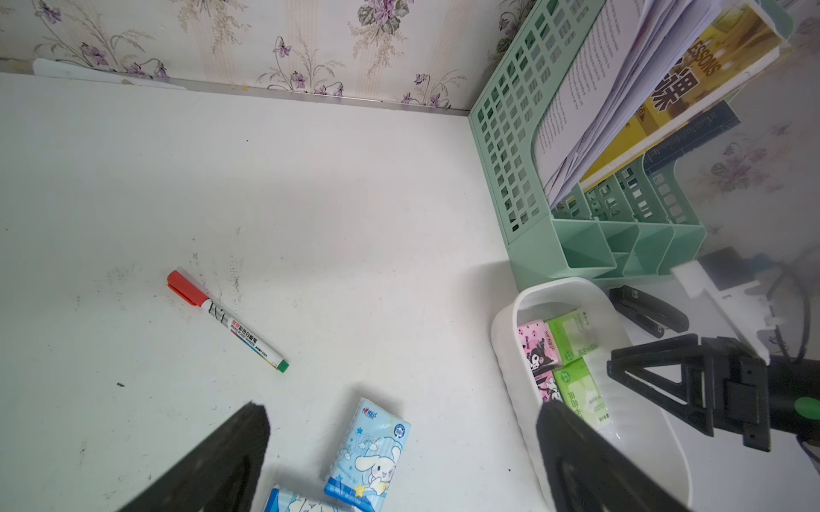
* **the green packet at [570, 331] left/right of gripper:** right
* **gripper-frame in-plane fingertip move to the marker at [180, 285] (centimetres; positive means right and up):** [-22, -6]
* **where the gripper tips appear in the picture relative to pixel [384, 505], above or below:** above
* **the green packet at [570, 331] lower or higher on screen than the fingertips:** higher
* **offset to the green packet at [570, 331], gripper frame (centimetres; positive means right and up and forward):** [21, -16, 22]
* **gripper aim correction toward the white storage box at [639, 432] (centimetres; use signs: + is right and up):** [28, -25]
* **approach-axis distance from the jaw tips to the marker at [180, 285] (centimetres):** 17
